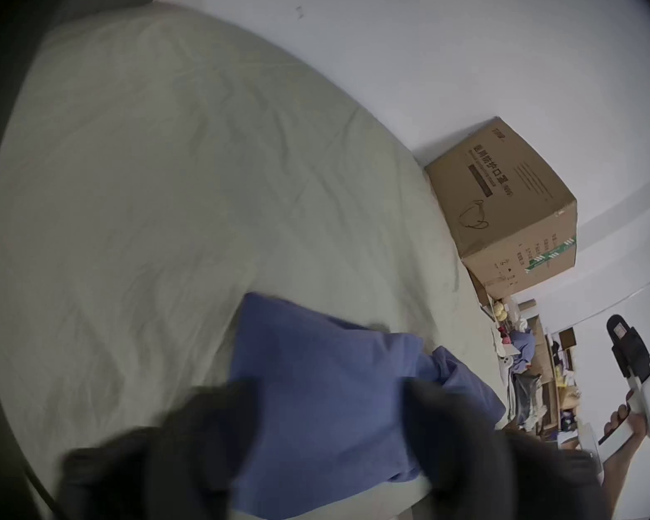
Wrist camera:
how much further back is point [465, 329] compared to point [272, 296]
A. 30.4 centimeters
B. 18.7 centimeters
A. 30.4 centimeters
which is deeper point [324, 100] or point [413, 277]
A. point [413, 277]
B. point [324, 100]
B. point [324, 100]
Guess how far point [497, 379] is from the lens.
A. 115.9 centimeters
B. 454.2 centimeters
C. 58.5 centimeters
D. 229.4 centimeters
C. 58.5 centimeters
